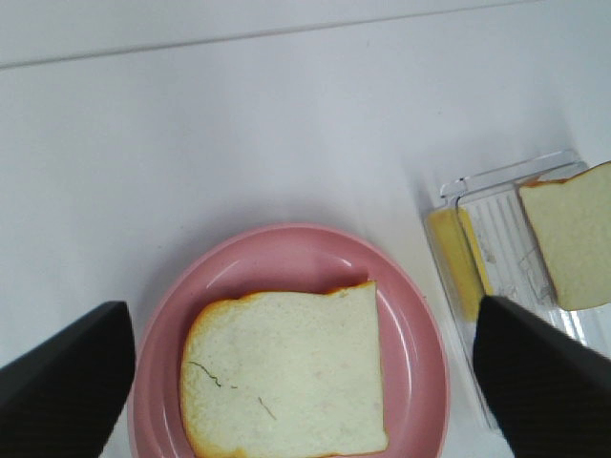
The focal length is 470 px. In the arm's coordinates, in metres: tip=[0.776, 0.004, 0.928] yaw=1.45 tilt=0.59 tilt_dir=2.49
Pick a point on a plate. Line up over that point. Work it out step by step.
Plate: at (308, 258)
Going straight down, the gripper lands at: (198, 296)
Gap right in the picture ≈ 0.076 m
Gap up in the picture ≈ 0.026 m
Picture right, in the arm's axes = (cos(yaw), sin(yaw)) = (cos(1.45), sin(1.45)) = (0.121, 0.993)
Picture up, in the arm's axes = (-sin(yaw), cos(yaw)) = (-0.993, 0.121)
Move = gap right * picture right + gap up * picture up = 0.076 * (0.121, 0.993) + 0.026 * (-0.993, 0.121) = (-0.017, 0.079) m
Goal = tip + move = (0.776, 0.004) + (-0.017, 0.079) = (0.759, 0.083) m
Length of the move = sqrt((-0.017)^2 + 0.079^2) = 0.081 m
Already lined up (within 0.02 m)? 0.081 >= 0.02, so no
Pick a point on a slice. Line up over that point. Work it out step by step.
Slice: at (281, 372)
Going straight down, the gripper lands at: (198, 296)
Gap right in the picture ≈ 0.052 m
Gap up in the picture ≈ -0.046 m
Picture right, in the arm's axes = (cos(yaw), sin(yaw)) = (cos(1.45), sin(1.45)) = (0.121, 0.993)
Picture up, in the arm's axes = (-sin(yaw), cos(yaw)) = (-0.993, 0.121)
Move = gap right * picture right + gap up * picture up = 0.052 * (0.121, 0.993) + (-0.046) * (-0.993, 0.121) = (0.052, 0.046) m
Goal = tip + move = (0.776, 0.004) + (0.052, 0.046) = (0.828, 0.050) m
Length of the move = sqrt(0.052^2 + 0.046^2) = 0.069 m
Already lined up (within 0.02 m)? 0.069 >= 0.02, so no
